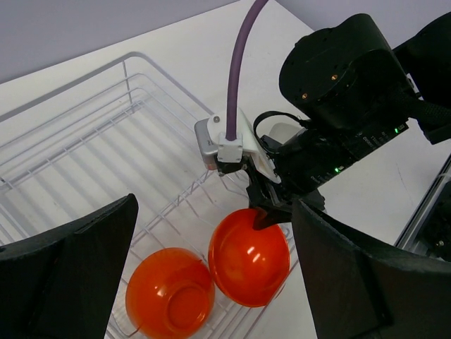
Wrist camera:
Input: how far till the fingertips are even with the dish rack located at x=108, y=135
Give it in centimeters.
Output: 28.0 centimeters.
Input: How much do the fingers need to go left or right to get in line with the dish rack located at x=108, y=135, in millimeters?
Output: Left by 206 millimeters.
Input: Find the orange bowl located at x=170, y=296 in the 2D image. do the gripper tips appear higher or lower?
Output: Higher.
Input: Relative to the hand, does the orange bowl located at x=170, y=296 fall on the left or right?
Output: Left.
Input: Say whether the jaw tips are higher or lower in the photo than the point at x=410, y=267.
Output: Higher.
